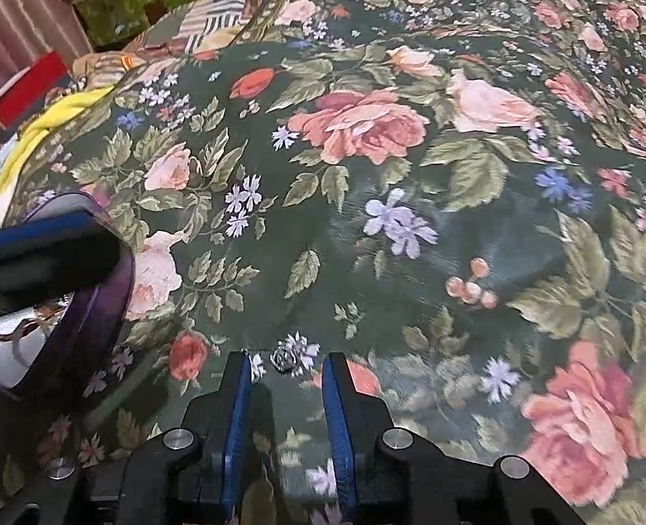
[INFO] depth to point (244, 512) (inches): 4.3
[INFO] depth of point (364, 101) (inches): 7.0
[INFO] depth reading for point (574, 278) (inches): 4.9
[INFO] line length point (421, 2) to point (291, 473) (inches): 21.8
